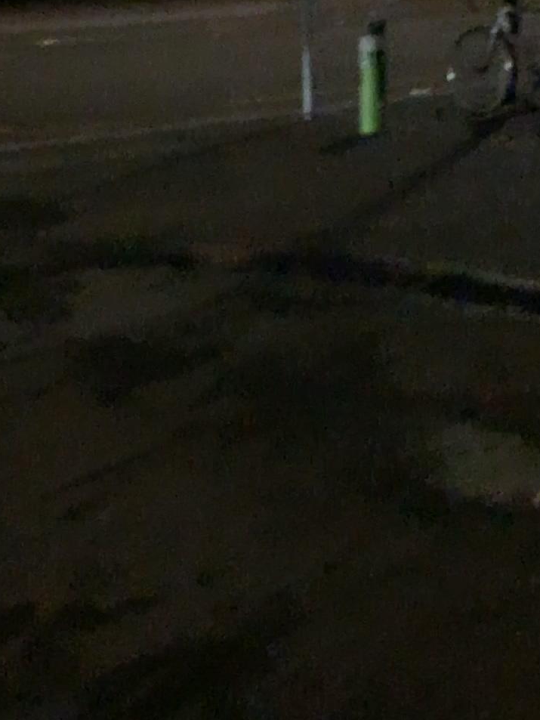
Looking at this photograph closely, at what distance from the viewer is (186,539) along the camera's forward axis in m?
3.01

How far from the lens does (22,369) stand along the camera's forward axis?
4.14m

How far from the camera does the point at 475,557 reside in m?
2.94

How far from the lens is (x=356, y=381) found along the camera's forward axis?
4.02 meters

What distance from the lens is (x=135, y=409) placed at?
150 inches

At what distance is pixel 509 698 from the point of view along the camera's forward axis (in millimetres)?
2396

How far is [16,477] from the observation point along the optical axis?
335 centimetres

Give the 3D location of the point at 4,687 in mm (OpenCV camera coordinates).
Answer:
(-529, 654, 2428)

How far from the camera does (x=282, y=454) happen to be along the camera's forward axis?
348cm

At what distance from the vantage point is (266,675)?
248cm

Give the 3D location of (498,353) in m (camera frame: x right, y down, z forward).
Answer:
(0.81, -0.03, 4.32)
